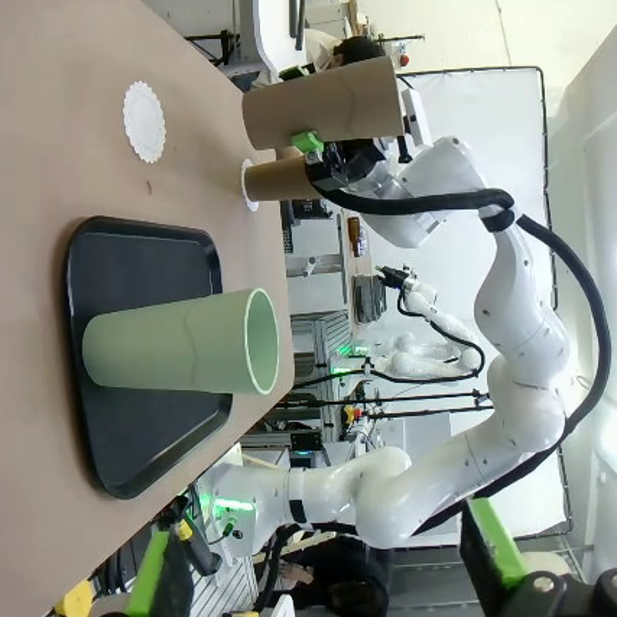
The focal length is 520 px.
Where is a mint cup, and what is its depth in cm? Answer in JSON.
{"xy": [213, 344], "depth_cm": 38.6}
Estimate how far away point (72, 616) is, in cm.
52.0
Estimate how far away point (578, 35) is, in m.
3.384
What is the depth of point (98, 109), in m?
0.445
